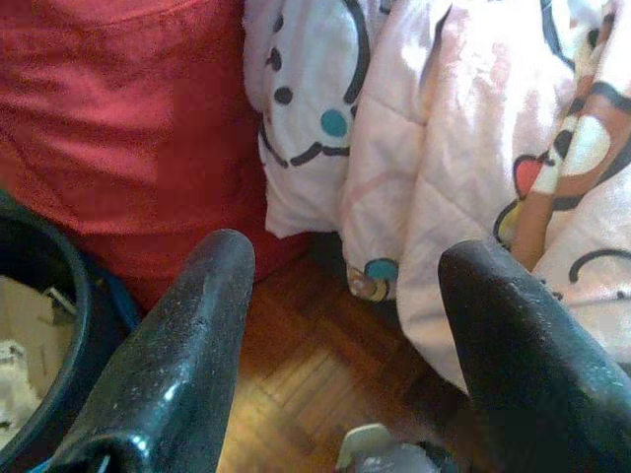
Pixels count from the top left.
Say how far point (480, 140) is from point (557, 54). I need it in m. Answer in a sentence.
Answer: The distance is about 0.081 m.
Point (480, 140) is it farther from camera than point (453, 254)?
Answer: Yep
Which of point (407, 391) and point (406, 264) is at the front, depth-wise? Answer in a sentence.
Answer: Point (406, 264) sits closer.
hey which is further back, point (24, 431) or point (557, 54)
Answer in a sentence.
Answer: Point (24, 431) lies farther out.
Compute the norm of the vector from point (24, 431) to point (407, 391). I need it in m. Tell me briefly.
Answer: Somewhere around 0.475 m.
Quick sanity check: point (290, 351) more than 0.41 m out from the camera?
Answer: Yep
